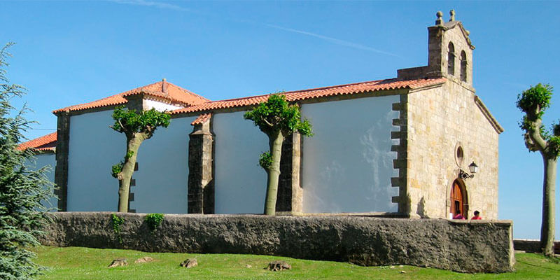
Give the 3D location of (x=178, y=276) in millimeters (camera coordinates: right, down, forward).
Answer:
(-2520, 3368, 16734)

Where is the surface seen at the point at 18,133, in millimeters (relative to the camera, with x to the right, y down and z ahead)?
(-5423, -138, 14031)

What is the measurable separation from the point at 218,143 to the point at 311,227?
990 centimetres

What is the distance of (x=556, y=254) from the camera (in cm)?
2309

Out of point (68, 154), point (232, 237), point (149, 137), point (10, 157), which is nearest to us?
point (10, 157)

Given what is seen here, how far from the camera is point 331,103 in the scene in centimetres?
2464

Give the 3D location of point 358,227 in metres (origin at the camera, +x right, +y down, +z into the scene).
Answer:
(2.05, 2.31, 17.78)

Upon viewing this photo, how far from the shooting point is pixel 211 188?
27203 millimetres

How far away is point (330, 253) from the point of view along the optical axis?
18125mm

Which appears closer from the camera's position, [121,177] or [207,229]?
[207,229]

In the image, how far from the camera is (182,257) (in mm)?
19672

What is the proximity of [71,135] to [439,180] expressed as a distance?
58.0 feet

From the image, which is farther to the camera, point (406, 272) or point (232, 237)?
point (232, 237)

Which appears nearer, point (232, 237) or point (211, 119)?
point (232, 237)

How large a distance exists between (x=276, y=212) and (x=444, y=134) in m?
7.05

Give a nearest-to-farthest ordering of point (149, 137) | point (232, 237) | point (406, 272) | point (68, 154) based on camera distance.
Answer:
point (406, 272) → point (232, 237) → point (149, 137) → point (68, 154)

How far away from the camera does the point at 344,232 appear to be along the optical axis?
18.0 metres

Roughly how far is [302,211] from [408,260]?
8.07 metres

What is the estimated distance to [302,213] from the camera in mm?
24594

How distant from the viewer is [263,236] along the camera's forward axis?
19.2 metres

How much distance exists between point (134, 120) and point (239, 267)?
34.0 feet

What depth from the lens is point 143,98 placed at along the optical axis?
29.5 meters

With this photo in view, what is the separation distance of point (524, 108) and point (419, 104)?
3506 millimetres
